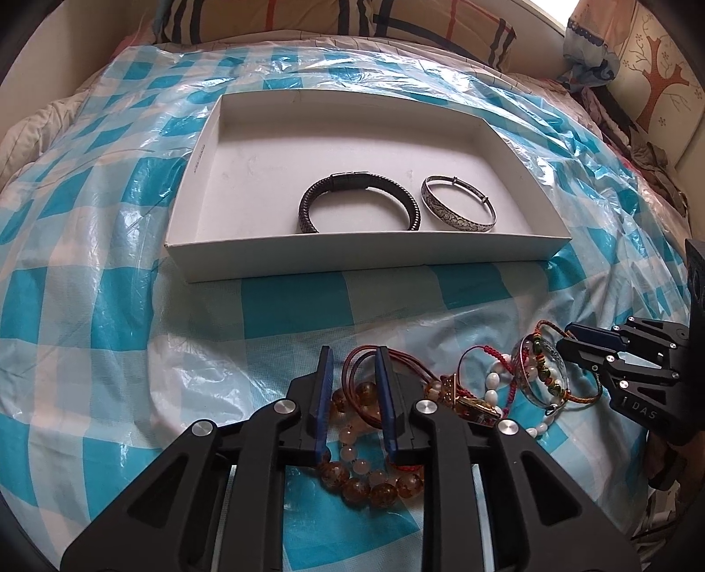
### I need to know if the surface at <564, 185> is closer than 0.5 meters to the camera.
yes

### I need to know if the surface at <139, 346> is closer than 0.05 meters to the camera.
no

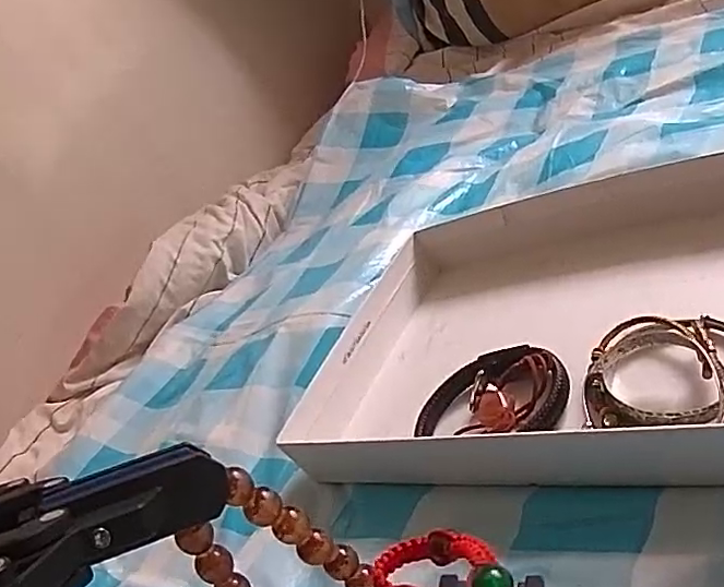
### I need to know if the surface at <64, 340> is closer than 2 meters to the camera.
yes

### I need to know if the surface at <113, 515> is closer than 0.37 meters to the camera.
yes

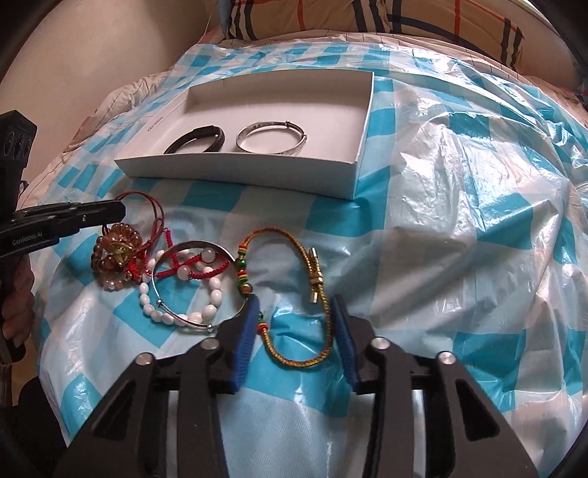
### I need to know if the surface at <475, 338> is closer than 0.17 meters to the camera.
yes

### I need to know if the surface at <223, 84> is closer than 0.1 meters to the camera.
no

